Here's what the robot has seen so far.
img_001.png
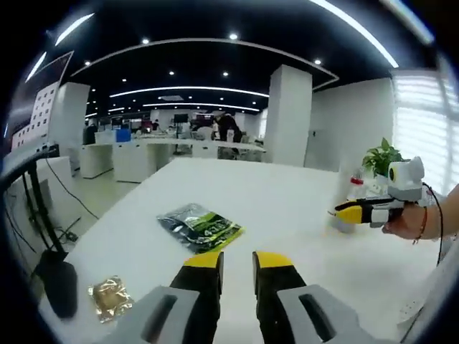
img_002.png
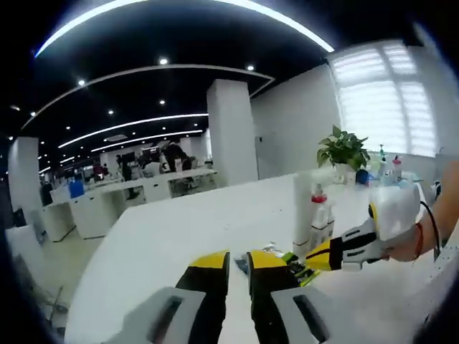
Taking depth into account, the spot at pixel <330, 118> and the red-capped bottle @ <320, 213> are 239.0 cm apart.
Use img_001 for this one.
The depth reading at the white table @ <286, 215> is 37.1 cm.
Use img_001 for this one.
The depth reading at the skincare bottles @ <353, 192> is 30.1 cm.
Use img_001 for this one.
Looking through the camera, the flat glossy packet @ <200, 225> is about 28.7 cm away.
